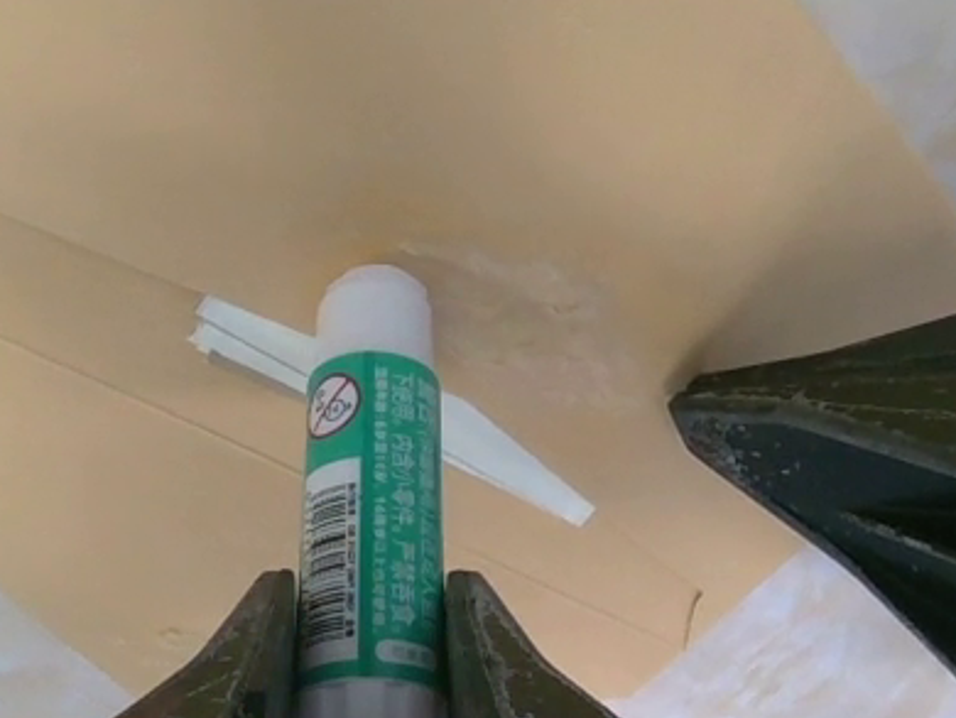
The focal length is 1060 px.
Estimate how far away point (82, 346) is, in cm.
16.0
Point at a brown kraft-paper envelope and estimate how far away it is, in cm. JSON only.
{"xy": [219, 74], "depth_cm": 14.0}
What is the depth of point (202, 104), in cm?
14.2
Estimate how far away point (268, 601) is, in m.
0.125
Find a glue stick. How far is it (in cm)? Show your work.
Location: (371, 655)
Edges: (305, 540), (440, 540)
Span in the image = 440 − 305 = 135 px
Physical span ≈ 1.7 cm
Depth = focal length × physical span / span in the image = 1060 × 1.7 / 135 = 13.3 cm
